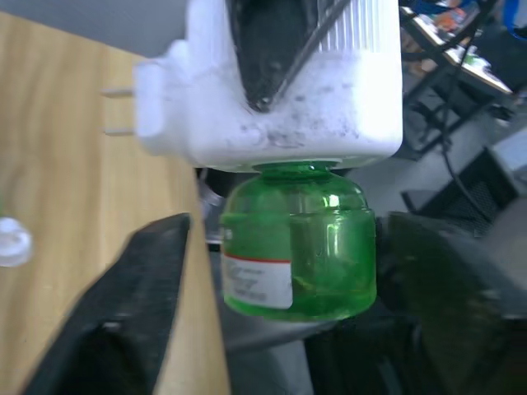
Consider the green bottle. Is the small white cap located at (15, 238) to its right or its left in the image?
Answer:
left
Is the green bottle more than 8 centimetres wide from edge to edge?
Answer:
no
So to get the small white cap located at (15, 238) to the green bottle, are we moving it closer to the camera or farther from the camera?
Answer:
closer
